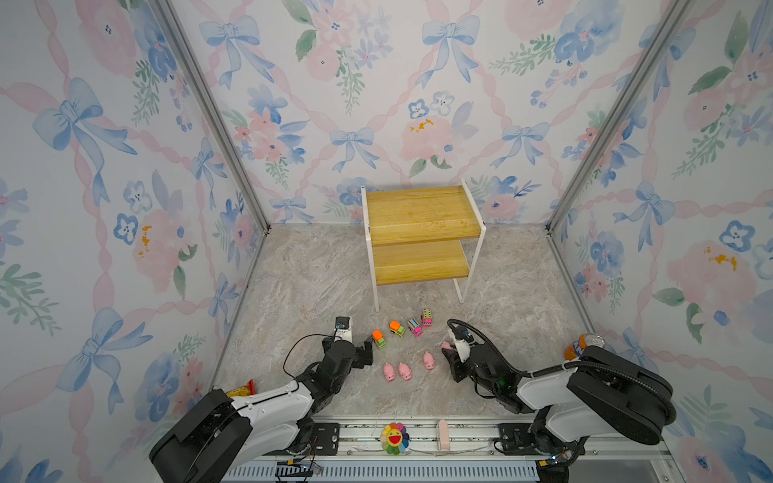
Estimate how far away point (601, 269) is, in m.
0.980
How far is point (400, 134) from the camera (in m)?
0.968
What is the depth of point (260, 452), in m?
0.562
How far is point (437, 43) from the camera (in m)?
0.779
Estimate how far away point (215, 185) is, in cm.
92.5
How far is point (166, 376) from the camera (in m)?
0.724
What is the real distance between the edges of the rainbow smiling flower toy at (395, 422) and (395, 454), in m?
0.068
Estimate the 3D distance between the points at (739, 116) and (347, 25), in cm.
86.1
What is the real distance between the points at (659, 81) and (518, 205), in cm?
51.7
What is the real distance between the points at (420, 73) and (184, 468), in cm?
97.4
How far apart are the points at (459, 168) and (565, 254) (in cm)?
54.9
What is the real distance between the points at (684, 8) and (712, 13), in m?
0.065
